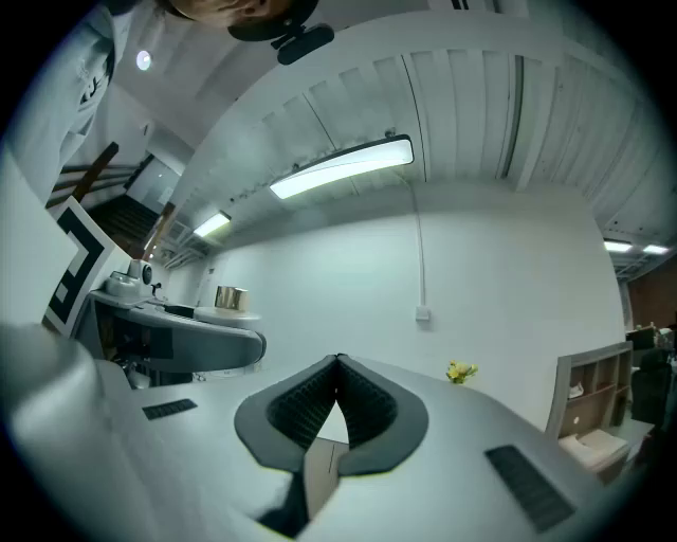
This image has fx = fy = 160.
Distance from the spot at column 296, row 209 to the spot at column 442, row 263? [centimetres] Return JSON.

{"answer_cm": 170.6}

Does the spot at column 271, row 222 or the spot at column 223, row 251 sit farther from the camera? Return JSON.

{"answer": "spot at column 223, row 251"}

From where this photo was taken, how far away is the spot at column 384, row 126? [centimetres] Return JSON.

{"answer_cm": 89.3}

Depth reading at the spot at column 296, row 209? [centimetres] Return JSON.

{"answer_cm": 188.8}

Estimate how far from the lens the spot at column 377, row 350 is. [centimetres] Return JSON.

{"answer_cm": 98.1}

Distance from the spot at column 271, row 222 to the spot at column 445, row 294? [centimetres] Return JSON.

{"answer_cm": 226.4}

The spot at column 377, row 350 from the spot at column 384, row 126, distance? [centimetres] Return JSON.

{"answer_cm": 158.0}

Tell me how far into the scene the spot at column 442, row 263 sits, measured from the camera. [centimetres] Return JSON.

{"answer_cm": 100.1}

